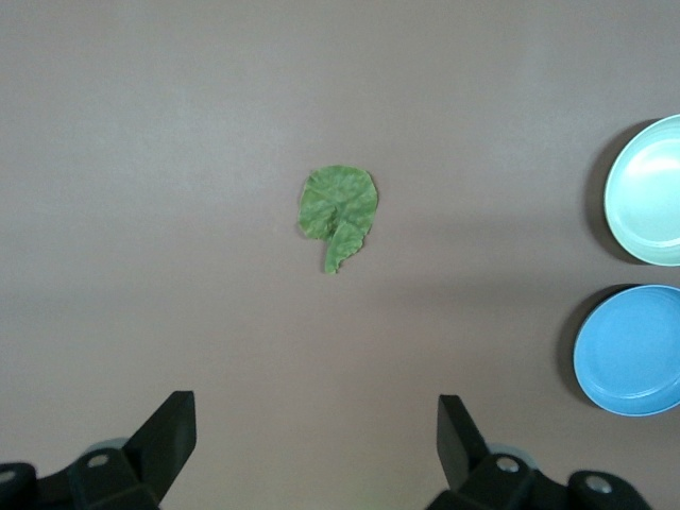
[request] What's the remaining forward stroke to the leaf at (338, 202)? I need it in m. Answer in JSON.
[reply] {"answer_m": 0.409}
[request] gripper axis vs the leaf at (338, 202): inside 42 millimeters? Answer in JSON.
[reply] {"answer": false}
